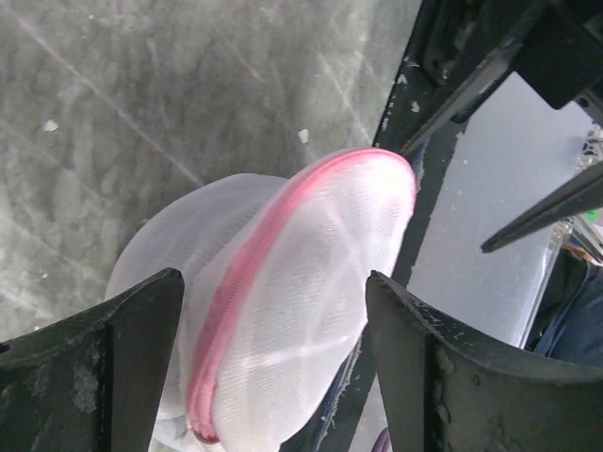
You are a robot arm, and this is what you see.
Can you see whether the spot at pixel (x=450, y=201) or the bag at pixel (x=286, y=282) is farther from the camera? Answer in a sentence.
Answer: That's the spot at pixel (x=450, y=201).
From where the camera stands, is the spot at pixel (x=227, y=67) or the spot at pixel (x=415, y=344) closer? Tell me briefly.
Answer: Should be the spot at pixel (x=415, y=344).
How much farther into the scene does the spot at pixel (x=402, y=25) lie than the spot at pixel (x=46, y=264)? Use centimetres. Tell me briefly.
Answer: 13.2 centimeters, approximately.
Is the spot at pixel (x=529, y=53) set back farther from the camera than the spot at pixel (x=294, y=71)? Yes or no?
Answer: no
